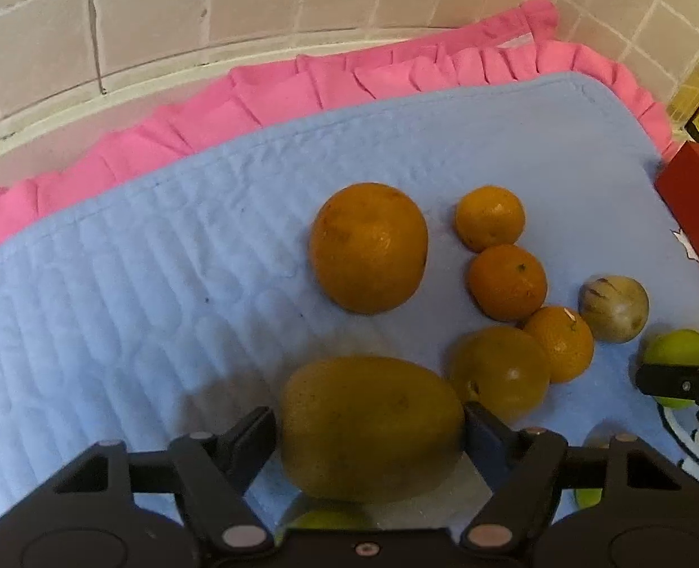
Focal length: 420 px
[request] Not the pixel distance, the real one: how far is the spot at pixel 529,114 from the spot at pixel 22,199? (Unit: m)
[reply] 0.399
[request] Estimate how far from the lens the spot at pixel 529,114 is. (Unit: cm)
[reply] 34.0
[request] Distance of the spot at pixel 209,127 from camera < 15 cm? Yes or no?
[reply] No.
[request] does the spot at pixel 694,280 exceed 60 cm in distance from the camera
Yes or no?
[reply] No.
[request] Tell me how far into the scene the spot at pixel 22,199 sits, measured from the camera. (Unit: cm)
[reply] 17.7
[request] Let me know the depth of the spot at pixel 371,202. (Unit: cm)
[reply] 16.5
